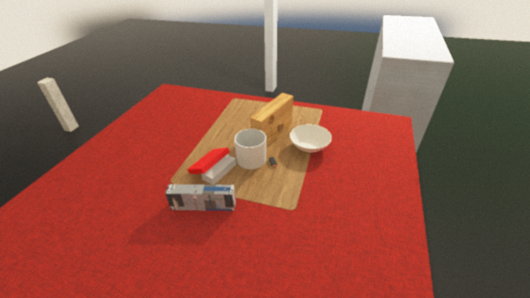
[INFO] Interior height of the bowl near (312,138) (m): 0.04 m
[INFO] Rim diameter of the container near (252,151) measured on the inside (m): 0.10 m
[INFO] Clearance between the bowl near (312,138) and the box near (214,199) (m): 0.29 m
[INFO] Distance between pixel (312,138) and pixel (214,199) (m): 0.46 m
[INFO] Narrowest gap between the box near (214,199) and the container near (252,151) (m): 0.14 m
